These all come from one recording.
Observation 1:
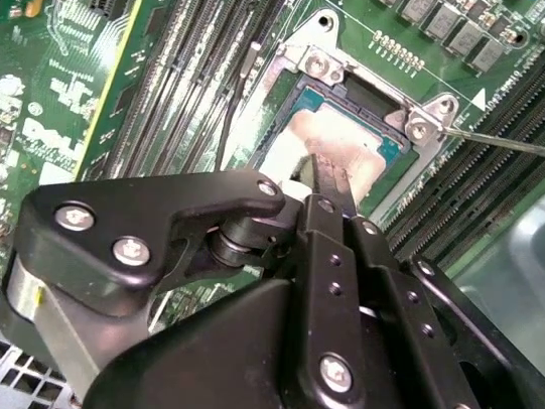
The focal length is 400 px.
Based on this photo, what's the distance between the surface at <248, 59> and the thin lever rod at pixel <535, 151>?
10.0 centimeters
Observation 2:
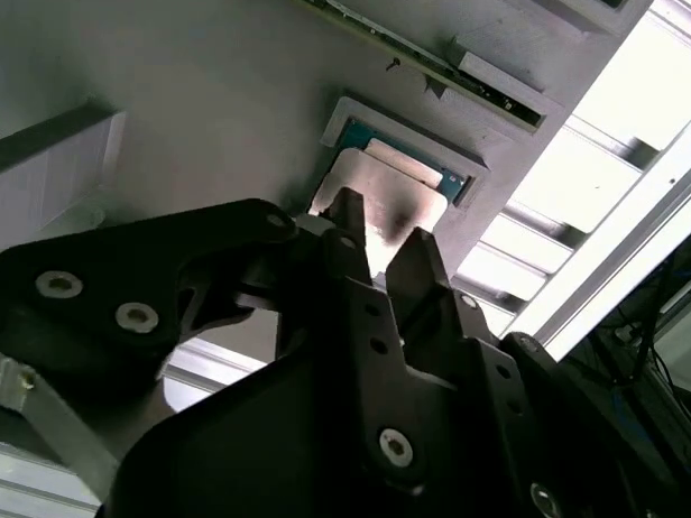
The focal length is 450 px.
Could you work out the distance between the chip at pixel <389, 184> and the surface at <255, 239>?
6.4 centimeters
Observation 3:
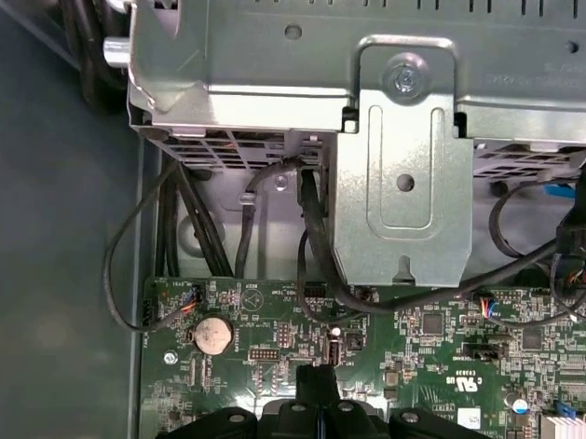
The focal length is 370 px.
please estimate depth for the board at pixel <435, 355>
20.8 centimeters
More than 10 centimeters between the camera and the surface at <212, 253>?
yes
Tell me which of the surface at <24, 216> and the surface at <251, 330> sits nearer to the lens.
the surface at <24, 216>
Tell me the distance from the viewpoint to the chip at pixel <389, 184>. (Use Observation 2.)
15.3 centimeters
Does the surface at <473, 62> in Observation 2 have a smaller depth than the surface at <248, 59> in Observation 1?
yes
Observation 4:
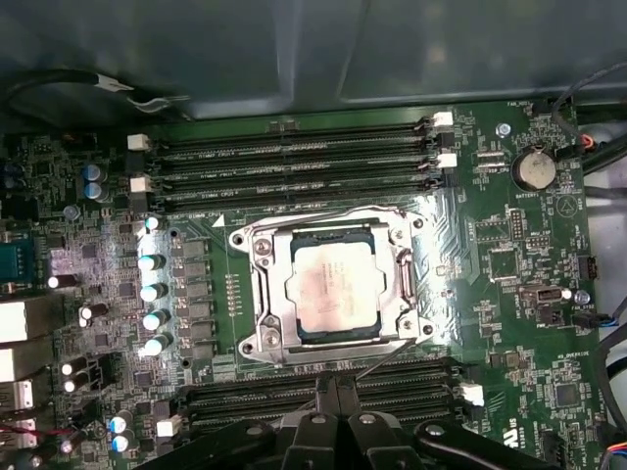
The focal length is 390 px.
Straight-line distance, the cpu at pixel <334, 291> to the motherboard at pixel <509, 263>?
9.8 centimeters
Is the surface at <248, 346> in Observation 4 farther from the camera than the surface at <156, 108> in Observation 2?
yes
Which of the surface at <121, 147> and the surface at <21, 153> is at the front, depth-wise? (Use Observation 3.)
the surface at <21, 153>
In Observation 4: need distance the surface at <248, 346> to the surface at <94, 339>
7.8 centimeters
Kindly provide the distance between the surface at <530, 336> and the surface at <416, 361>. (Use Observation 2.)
3.4 centimeters
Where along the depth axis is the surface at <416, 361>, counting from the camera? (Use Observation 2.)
11.9 centimeters
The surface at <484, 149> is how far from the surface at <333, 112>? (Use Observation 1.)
6.5 centimeters
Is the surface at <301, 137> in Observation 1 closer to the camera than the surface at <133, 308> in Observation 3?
yes
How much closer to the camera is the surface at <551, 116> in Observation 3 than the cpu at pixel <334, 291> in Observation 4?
6.3 centimeters
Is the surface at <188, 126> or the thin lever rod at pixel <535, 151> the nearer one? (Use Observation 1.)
the thin lever rod at pixel <535, 151>
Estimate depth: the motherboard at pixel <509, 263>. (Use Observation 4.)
21.0 centimeters
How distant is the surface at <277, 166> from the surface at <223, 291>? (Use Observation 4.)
7.0 centimeters
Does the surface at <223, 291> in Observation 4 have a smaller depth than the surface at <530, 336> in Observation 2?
no
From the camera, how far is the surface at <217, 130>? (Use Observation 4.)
20.2 centimeters
